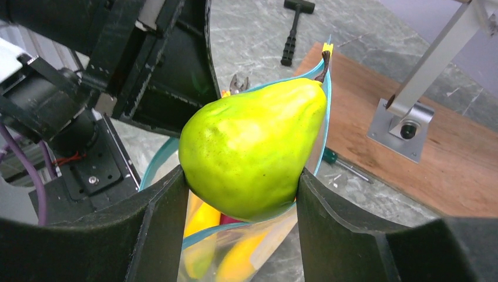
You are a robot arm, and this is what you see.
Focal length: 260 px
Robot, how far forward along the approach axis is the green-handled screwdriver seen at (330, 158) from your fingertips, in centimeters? 16.6cm.
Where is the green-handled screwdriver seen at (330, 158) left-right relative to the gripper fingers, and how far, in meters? Right by 0.133m.
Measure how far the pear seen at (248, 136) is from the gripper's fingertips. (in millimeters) 37mm.
